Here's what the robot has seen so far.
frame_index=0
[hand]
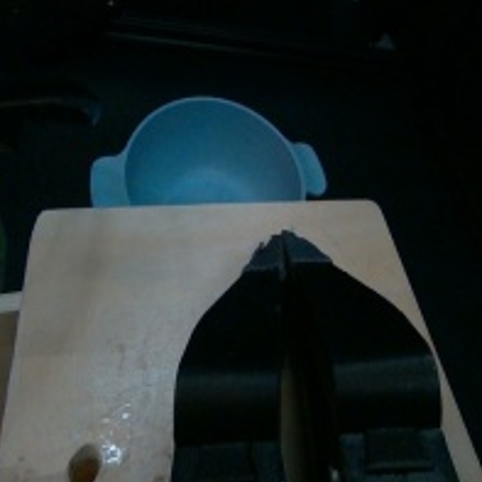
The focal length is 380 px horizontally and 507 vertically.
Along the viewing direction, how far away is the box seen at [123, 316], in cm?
It's about 11.9 centimetres away.
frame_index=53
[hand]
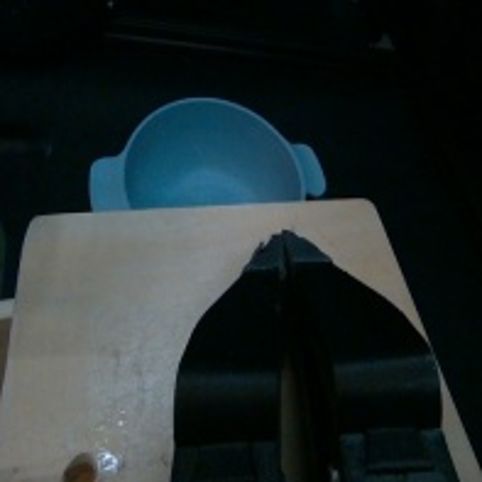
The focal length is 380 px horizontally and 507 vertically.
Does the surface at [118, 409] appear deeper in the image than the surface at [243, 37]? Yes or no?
No
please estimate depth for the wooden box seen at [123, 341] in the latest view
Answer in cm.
It's roughly 11.6 centimetres from the lens.
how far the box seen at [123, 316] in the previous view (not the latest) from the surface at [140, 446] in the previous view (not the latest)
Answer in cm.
3.0 centimetres
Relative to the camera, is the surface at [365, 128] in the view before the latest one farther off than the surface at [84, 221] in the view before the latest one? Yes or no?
Yes
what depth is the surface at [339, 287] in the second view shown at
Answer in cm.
10.0 centimetres.
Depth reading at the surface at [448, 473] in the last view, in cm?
Roughly 6.7 centimetres from the viewpoint.
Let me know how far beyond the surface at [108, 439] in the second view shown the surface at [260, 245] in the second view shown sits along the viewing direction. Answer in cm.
The surface at [260, 245] in the second view shown is farther by 3.2 centimetres.
